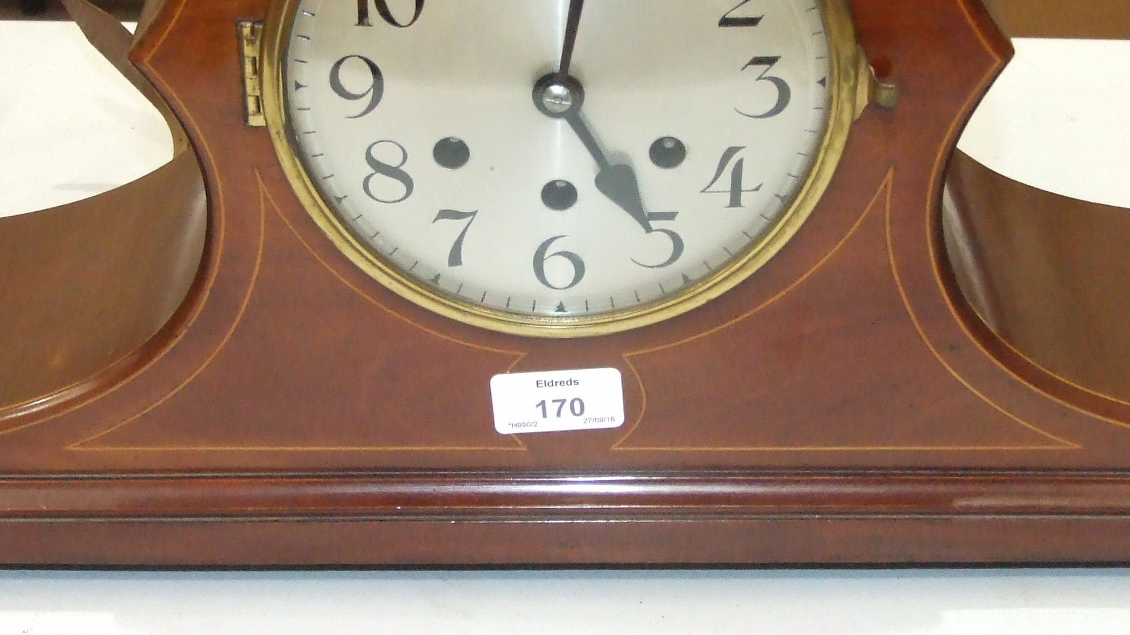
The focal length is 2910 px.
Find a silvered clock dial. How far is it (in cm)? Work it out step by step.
Location: (560, 65)
Endpoints: (270, 60), (858, 77)
Apparent size = sqrt((858 - 270)^2 + (77 - 60)^2) = 588 px
Real size ≈ 16.2 cm
Depth = focal length * real size / apparent size = 2910 * 16.2 / 588 = 80.2 cm
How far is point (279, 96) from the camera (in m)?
0.81
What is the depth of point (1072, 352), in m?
0.86
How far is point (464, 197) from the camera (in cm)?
82.0
